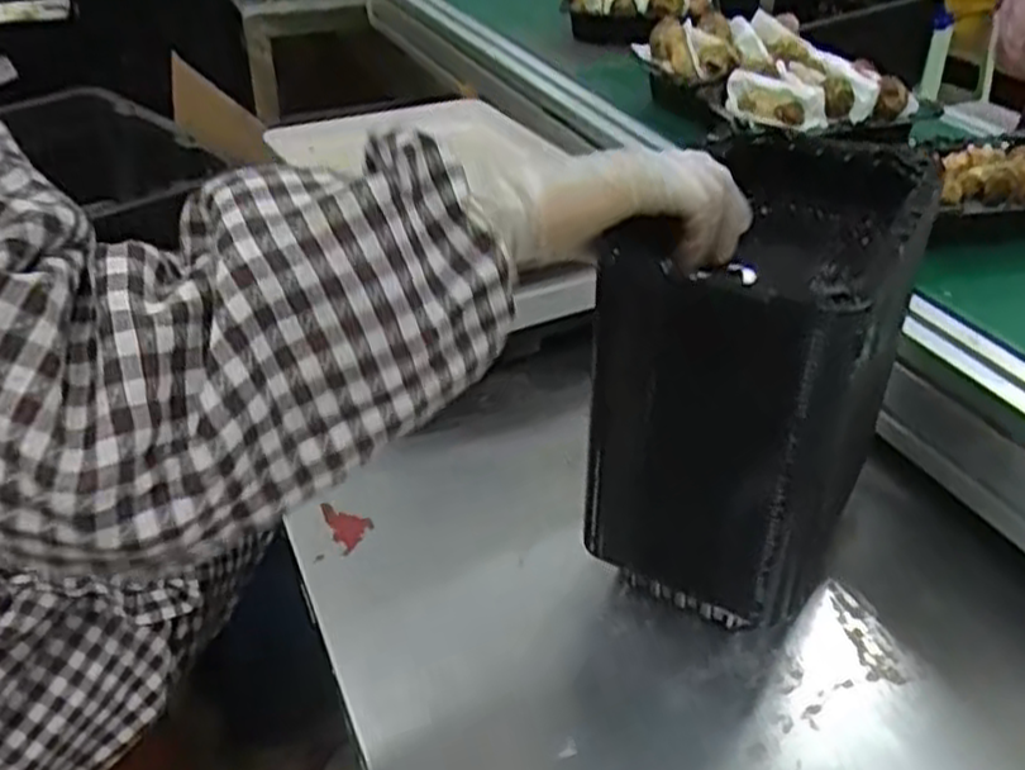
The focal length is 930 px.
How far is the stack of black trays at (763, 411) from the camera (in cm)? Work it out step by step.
Opposite edges: (824, 136), (689, 609)
Actual size ≈ 28.2 cm
Apparent size = sqrt((824 - 689)^2 + (609 - 136)^2) = 492 px
Distance from the camera = focal length * actual size / apparent size = 930 * 28.2 / 492 = 53.3 cm
